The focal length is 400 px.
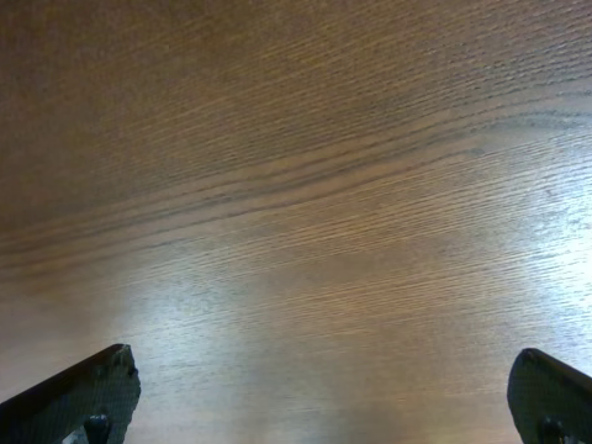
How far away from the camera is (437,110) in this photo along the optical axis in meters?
0.20

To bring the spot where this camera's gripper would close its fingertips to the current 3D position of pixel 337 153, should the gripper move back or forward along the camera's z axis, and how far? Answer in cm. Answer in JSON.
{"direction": "forward", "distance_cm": 12.4}

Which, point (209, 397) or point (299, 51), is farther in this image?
point (209, 397)

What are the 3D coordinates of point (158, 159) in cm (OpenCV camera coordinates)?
(-8.1, -3.7, 24.3)

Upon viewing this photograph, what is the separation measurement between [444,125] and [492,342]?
6.04 inches

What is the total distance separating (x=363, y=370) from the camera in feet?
0.96

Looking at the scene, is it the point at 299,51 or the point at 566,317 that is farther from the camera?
the point at 566,317

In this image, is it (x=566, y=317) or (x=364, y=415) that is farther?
(x=364, y=415)

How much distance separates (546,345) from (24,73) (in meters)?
0.36

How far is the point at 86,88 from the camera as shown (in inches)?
9.08

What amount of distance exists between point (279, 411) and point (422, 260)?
0.19m

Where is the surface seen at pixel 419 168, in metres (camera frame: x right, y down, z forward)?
(0.067, -0.029, 0.213)

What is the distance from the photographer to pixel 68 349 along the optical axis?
348 mm

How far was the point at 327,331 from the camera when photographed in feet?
0.93

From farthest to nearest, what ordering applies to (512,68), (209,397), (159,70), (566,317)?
(209,397), (566,317), (159,70), (512,68)

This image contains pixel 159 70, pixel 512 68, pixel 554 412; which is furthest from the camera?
pixel 159 70

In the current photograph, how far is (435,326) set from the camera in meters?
0.26

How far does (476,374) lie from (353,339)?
0.298ft

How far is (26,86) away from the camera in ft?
0.78

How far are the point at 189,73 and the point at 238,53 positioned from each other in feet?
0.10

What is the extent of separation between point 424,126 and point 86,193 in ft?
0.70

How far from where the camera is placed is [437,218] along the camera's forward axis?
225 millimetres

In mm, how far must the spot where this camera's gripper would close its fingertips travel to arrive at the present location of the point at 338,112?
147

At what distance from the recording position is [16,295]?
1.073 ft

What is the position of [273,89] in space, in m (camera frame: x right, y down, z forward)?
(-0.011, -0.069, 0.210)

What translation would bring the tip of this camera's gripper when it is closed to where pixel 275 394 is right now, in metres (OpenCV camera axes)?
(-0.022, 0.105, 0.230)

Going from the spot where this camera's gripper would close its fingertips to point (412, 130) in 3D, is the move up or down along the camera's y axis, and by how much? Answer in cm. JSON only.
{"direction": "up", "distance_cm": 8.2}
